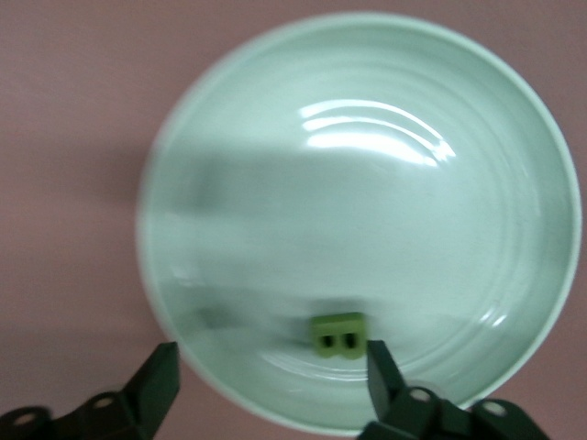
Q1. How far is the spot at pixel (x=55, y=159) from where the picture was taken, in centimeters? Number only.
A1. 18.3

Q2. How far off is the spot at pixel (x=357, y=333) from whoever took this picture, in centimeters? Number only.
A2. 18.2

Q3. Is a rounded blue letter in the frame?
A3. No

